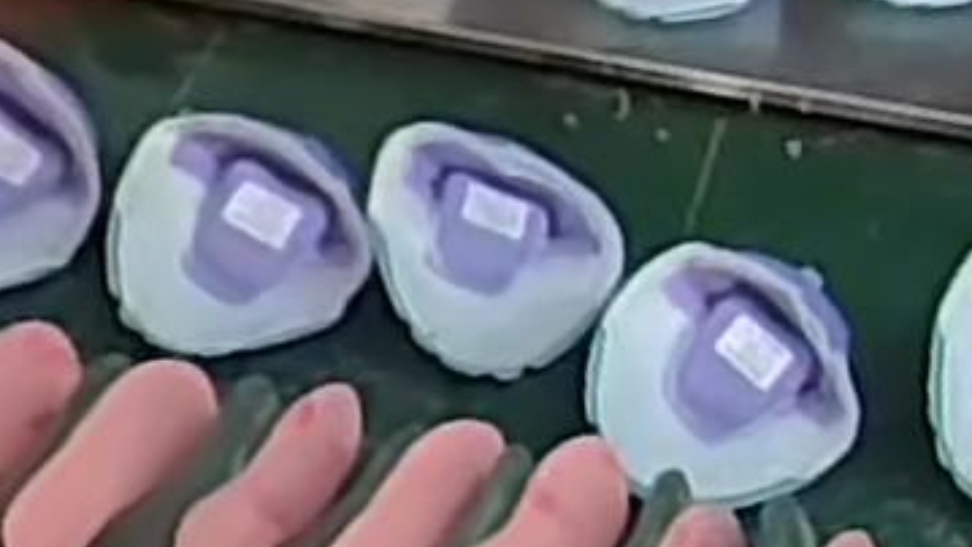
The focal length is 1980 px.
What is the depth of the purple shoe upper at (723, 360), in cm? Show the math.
Edge pixels: (584, 382), (856, 382)
True size ≈ 13.5 cm
Size in the image = 856 − 584 = 272 px
Depth = focal length × true size / size in the image = 1980 × 13.5 / 272 = 98.3 cm
